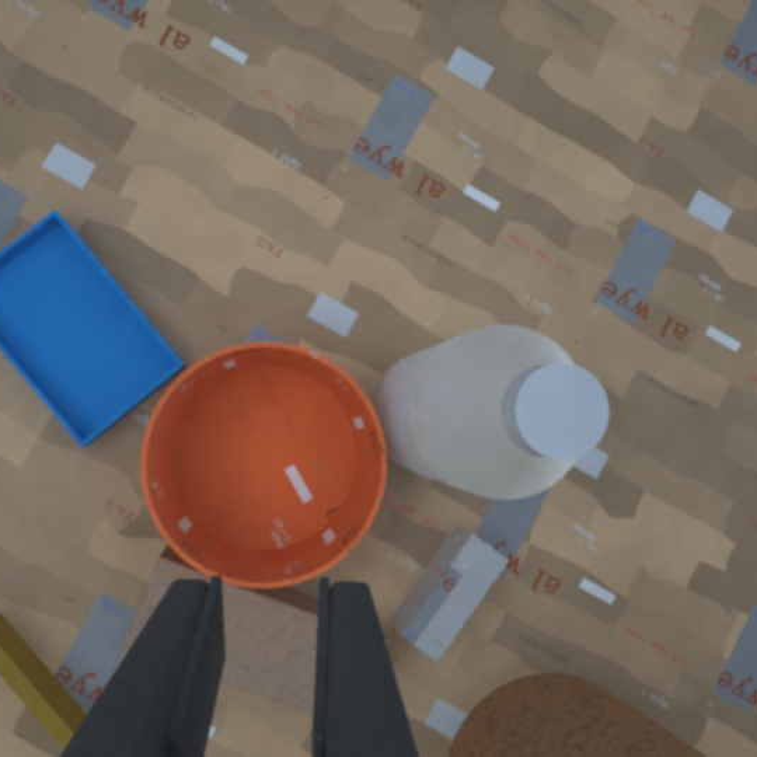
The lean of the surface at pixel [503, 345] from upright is 31°.
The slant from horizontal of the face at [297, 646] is 0°.
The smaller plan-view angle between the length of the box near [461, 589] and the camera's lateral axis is 53°.
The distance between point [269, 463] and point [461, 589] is 11.7 cm.
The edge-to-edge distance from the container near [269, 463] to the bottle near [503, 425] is 0.5 cm.
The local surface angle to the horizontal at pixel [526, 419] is 0°.
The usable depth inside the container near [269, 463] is 5.9 cm.
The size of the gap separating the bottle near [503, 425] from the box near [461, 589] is 2.8 cm.
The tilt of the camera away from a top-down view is 10°.
